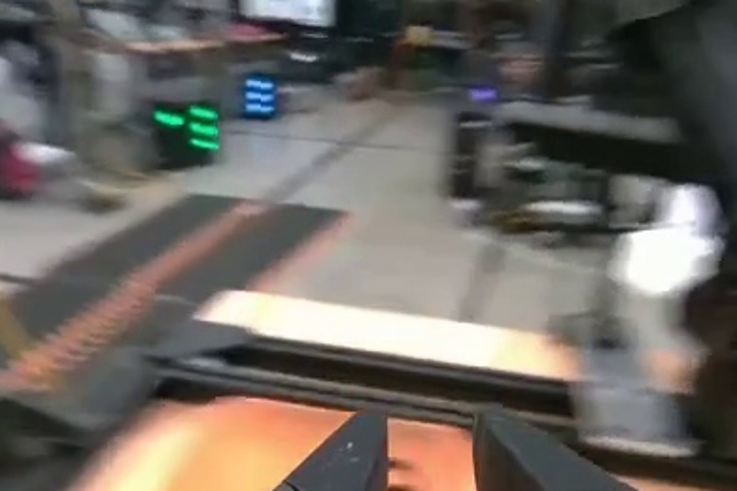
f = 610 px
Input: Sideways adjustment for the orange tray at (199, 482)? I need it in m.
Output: 0.089m left
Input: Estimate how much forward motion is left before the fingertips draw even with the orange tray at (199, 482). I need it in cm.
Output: 14.2cm
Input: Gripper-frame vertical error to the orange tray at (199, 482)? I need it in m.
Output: 0.103m down
